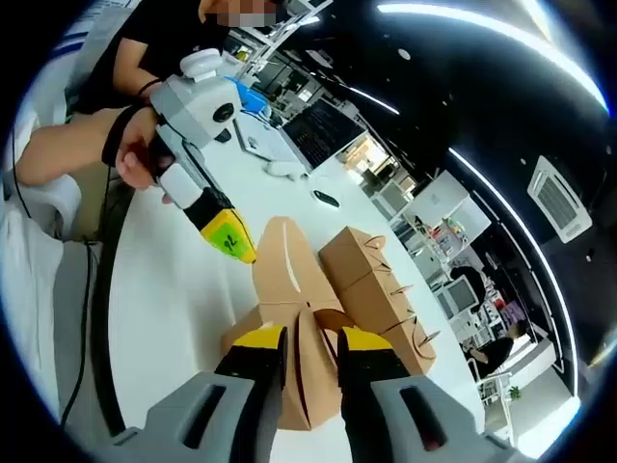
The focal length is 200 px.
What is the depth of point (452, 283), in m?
1.989
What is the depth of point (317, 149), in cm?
65.2
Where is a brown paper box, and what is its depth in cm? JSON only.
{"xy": [352, 255], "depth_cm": 34.5}
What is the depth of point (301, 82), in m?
4.474
